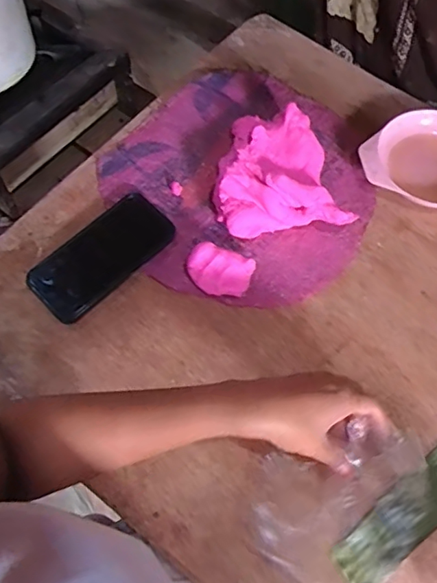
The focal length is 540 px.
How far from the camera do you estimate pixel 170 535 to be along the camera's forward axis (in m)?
0.517

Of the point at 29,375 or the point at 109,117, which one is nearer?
the point at 29,375

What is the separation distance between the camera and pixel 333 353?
59.6 cm

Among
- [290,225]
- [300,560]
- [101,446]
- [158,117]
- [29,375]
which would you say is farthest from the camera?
[158,117]

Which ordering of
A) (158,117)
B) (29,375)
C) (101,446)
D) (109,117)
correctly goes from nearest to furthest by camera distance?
(101,446), (29,375), (158,117), (109,117)

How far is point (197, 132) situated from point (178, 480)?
1.405 ft

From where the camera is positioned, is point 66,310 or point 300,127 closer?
point 66,310

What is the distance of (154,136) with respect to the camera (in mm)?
697

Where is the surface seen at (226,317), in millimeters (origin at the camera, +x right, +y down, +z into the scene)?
(8, 29, 610)

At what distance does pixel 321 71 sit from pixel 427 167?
221 mm

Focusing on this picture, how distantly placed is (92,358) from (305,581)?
0.970 ft

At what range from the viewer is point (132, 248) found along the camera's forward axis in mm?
634

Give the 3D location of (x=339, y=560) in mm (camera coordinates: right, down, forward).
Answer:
(111, 247, 510)

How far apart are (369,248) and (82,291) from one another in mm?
340

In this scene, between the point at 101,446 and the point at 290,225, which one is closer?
the point at 101,446

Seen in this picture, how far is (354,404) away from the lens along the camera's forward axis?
0.478 m

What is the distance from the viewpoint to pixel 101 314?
0.607m

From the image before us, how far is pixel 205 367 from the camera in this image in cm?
58.4

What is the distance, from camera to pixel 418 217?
674 millimetres

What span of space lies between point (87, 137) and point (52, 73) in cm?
14.1

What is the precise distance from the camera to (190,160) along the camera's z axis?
2.255 feet

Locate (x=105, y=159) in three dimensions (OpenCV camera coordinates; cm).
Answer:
(-14.4, -16.7, 68.4)

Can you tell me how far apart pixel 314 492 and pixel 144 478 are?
0.536 ft
